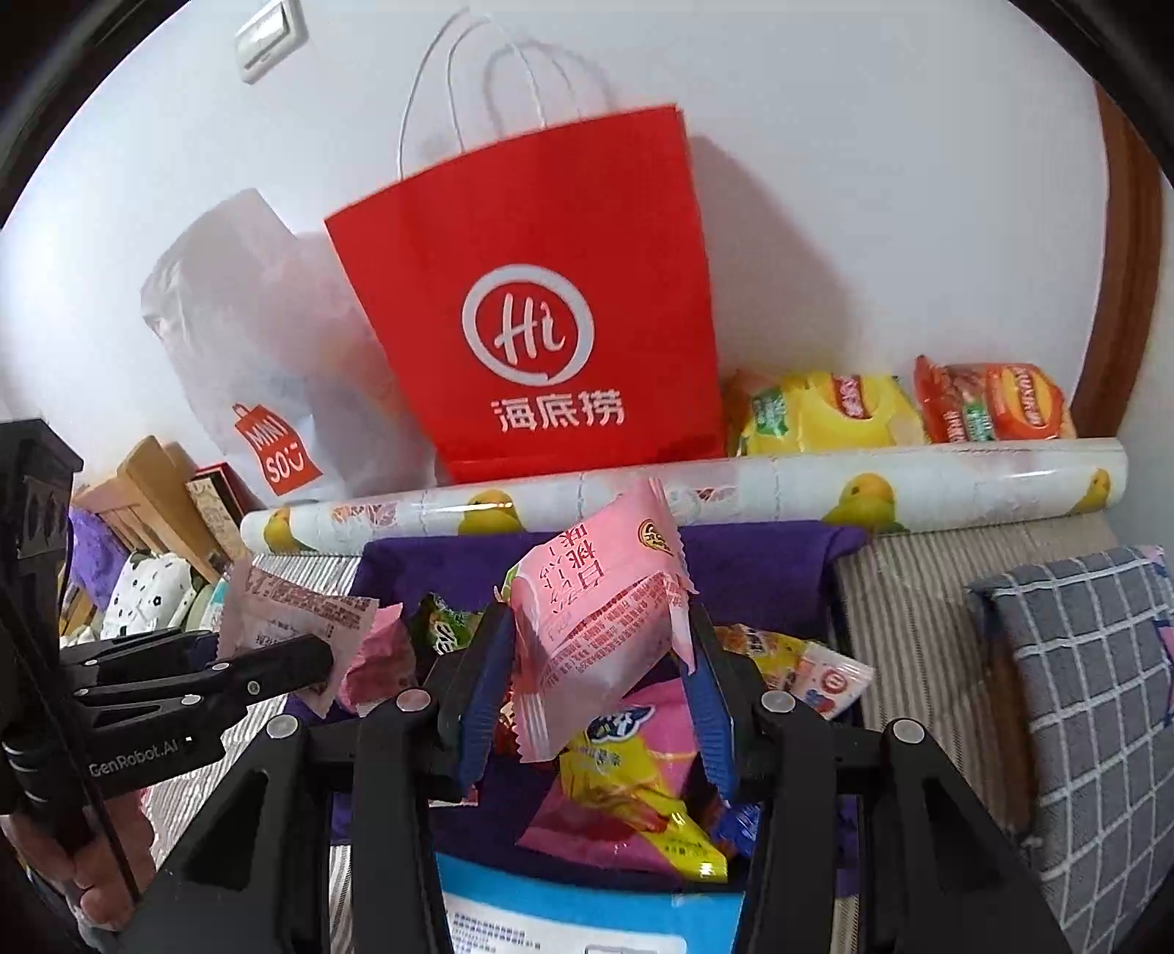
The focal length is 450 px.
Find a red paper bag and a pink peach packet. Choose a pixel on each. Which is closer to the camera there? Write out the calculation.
Red paper bag: at (532, 279), depth ≈ 23.7 cm
Pink peach packet: at (596, 597), depth ≈ 11.4 cm
Comparison: 11.4 < 23.7
Answer: pink peach packet
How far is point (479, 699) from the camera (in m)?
0.08
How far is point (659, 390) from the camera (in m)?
0.28
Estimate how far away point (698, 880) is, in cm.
13.7
